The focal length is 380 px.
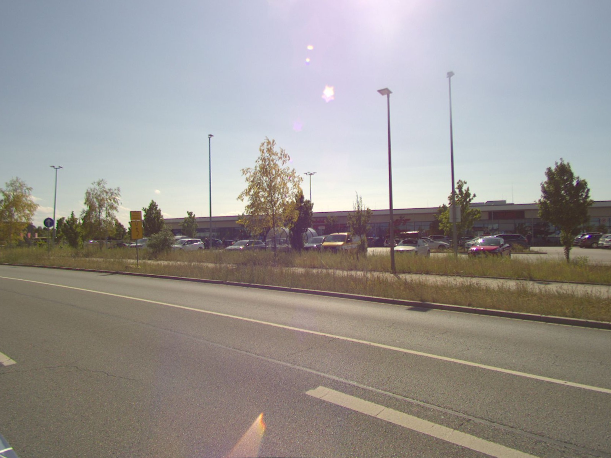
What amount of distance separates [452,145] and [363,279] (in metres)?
13.2

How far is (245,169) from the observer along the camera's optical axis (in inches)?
836

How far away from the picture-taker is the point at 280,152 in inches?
871

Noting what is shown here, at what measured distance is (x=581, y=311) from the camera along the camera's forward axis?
7474mm

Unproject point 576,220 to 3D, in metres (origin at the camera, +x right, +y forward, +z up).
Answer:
(12.45, 18.64, 0.39)

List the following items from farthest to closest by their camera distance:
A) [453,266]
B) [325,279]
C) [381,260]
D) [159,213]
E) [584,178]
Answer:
[159,213] → [584,178] → [381,260] → [453,266] → [325,279]

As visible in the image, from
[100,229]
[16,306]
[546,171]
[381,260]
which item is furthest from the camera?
[100,229]

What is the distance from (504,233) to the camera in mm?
60645

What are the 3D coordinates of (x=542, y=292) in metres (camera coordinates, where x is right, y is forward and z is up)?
(5.63, 9.56, -1.48)

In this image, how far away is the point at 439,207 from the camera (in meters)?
64.3

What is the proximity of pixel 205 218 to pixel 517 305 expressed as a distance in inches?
2889

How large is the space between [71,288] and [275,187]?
12.4 metres

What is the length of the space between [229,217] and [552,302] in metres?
70.4

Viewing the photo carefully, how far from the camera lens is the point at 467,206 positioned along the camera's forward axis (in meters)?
35.6

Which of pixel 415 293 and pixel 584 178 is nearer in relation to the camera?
pixel 415 293

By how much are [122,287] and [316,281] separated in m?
5.96

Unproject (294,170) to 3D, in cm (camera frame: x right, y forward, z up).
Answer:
(-67, 2220, 333)

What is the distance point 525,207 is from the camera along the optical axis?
61580mm

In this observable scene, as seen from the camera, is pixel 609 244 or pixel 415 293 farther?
pixel 609 244

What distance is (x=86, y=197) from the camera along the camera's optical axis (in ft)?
101

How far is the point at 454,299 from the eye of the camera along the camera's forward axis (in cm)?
902

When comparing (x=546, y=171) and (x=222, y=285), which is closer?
(x=222, y=285)

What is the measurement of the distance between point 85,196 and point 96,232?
3.30 meters
